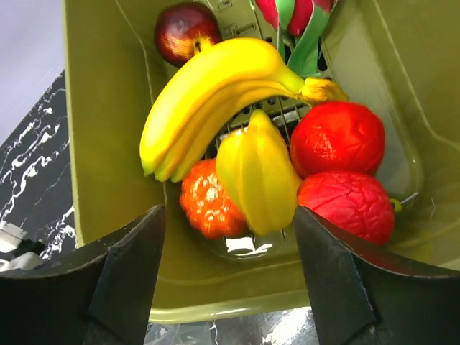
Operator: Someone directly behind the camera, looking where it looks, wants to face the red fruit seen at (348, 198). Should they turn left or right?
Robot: right
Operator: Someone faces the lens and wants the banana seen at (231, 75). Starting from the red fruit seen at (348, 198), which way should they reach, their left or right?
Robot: right
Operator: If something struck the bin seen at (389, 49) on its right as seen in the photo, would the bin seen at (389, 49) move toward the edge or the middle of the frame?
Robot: the middle
